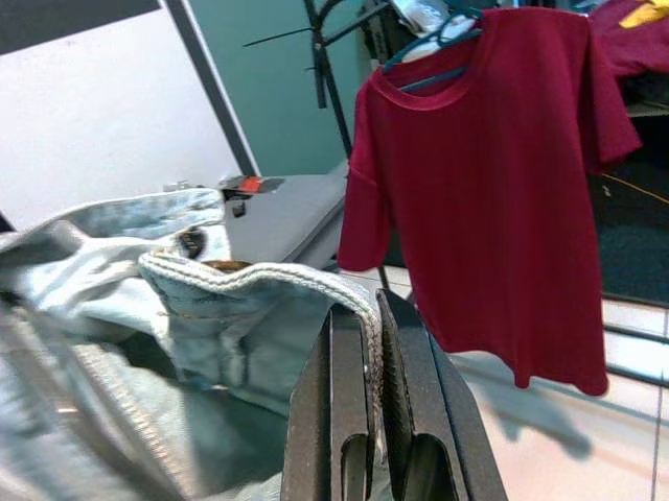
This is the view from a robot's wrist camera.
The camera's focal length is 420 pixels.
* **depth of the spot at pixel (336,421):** 0.067m
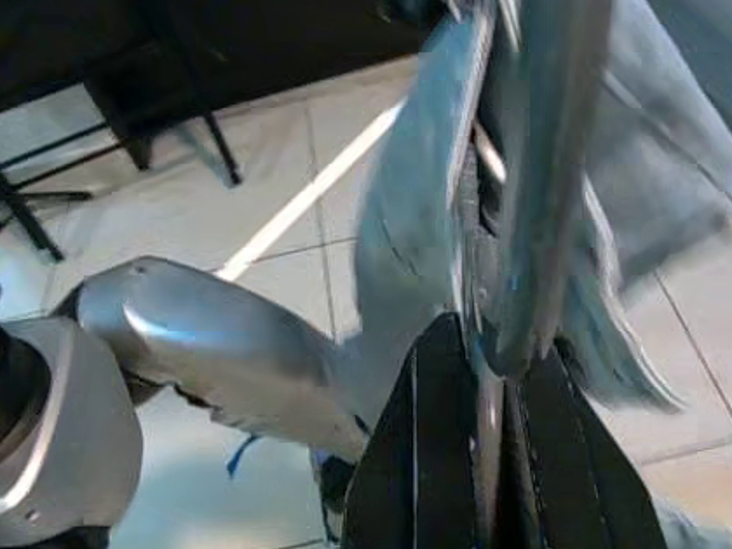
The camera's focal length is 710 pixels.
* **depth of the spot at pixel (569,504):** 0.068m
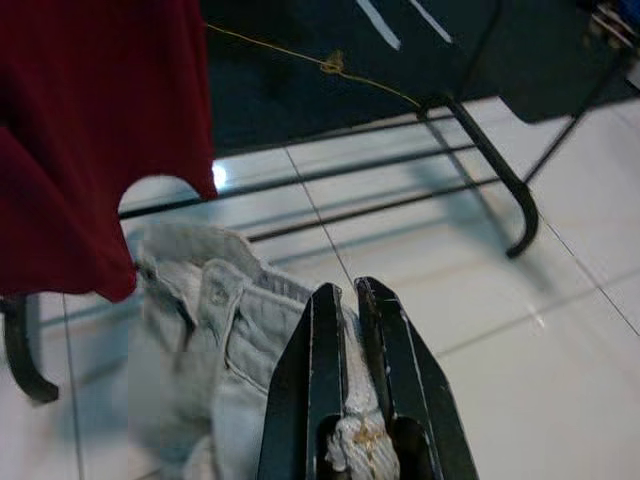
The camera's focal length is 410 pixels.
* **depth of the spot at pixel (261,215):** 0.895m
